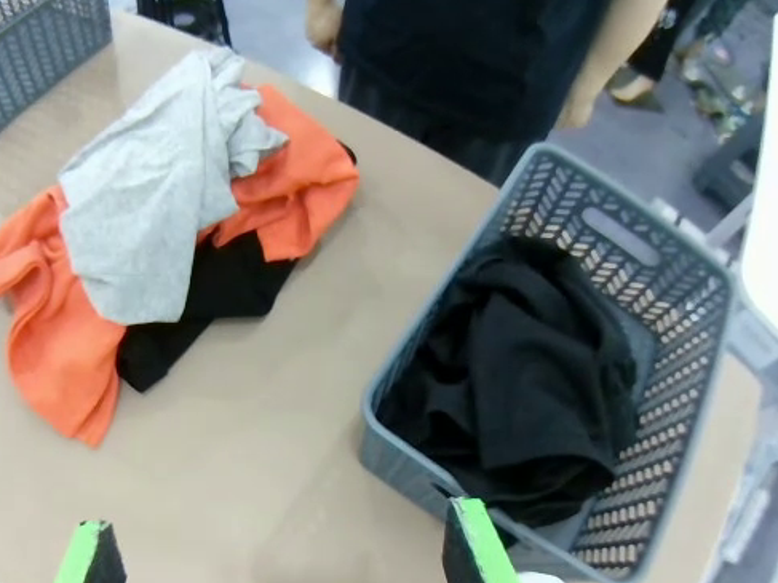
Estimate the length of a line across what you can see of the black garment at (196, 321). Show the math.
Real size ≈ 16.1 cm
Endpoints: (138, 390), (261, 247)
Size in the image = √((261 - 138)² + (390 - 247)²) = 189 px
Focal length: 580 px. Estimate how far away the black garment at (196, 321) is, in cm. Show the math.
Distance = focal length × real size / size in the image = 580 × 16.1 / 189 = 49.4 cm
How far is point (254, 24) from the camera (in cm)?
196.7
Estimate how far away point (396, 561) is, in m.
0.438
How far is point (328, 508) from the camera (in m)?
0.452
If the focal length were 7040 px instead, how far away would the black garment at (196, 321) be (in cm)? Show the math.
Distance = focal length × real size / size in the image = 7040 × 16.1 / 189 = 599.7 cm
